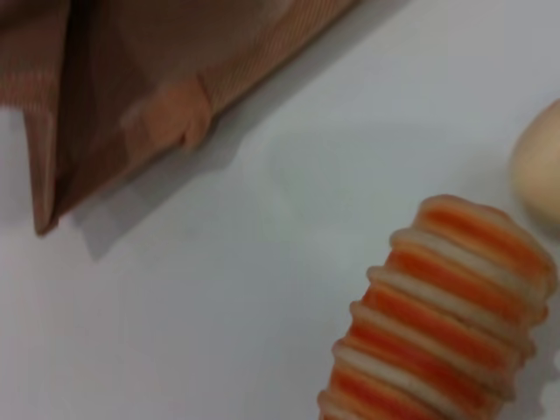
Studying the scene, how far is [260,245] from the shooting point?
0.276 metres

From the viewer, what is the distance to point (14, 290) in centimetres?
33.5

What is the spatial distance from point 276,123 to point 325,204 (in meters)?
0.058

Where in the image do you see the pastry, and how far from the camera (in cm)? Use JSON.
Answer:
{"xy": [538, 166], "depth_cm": 20.8}

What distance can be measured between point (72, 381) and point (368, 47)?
24.5 cm

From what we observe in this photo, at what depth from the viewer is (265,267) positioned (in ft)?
0.891

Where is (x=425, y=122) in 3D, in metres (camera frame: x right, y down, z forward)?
(0.069, -0.044, 0.261)

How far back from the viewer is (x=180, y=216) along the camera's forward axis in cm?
30.2

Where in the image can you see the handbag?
[157,80]

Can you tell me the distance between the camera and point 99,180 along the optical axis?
0.294 m

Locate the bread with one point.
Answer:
[437, 324]

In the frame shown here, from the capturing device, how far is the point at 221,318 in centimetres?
27.3

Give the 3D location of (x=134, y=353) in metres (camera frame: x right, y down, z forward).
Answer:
(-0.081, 0.077, 0.287)

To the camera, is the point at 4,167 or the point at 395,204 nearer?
the point at 395,204

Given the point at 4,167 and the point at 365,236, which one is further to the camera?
the point at 4,167

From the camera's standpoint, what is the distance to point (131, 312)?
295 mm

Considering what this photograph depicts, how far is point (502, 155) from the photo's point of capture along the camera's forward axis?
0.792ft

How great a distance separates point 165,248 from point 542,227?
7.51 inches

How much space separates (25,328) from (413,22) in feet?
0.929
